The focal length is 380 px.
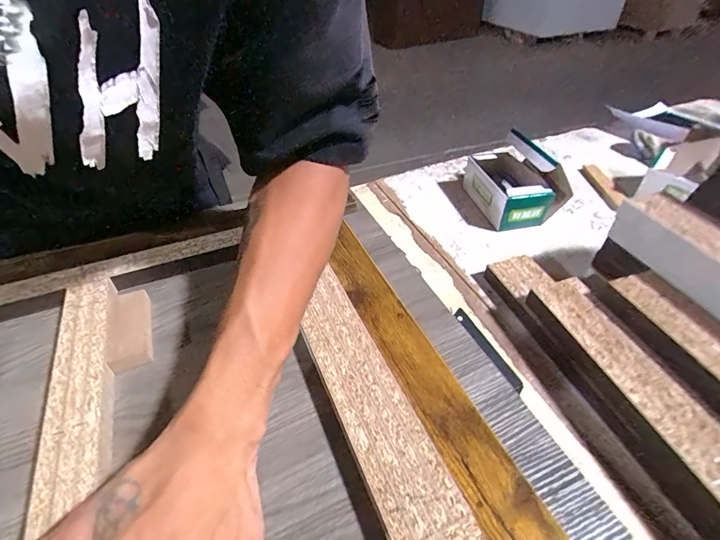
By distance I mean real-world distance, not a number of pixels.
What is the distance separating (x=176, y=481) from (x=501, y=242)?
40.6 cm

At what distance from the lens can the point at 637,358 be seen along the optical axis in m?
0.294

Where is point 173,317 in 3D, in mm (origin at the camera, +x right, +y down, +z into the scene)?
(-179, 45, 365)

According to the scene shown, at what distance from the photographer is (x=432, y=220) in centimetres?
50.3

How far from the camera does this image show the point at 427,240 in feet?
1.544

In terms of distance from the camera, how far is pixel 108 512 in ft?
0.654

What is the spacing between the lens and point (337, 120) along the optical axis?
10.94 inches

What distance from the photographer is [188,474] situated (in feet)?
0.687

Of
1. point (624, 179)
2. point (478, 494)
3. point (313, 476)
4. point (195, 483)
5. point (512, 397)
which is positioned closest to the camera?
point (195, 483)

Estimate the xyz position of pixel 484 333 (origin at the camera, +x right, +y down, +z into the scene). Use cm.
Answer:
(12.0, 6.1, 36.8)

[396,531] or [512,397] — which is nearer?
[396,531]

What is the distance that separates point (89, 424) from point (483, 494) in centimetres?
27.2

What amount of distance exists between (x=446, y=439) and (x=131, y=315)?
29.8cm

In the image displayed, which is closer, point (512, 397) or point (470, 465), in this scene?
point (470, 465)

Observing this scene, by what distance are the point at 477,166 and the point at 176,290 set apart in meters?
0.389

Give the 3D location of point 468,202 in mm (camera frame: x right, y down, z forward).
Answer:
(150, -94, 529)

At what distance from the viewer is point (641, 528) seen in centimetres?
25.0

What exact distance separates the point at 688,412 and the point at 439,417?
169mm

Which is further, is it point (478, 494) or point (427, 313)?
point (427, 313)

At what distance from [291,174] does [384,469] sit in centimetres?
21.7

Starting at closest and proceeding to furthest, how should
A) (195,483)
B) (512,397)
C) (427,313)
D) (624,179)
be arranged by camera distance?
(195,483)
(512,397)
(427,313)
(624,179)

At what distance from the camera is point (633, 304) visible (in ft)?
1.020

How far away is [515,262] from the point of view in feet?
1.327
